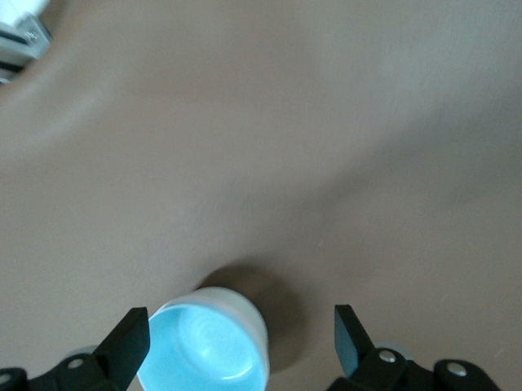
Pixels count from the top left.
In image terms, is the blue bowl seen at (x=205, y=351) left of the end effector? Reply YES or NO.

YES

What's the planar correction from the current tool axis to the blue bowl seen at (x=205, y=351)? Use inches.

left 1.7in; down 4.1in

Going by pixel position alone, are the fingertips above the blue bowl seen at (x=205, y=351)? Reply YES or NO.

YES

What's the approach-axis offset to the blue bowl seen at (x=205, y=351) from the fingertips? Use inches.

around 4.9in

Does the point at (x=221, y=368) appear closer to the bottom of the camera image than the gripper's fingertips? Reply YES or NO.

YES

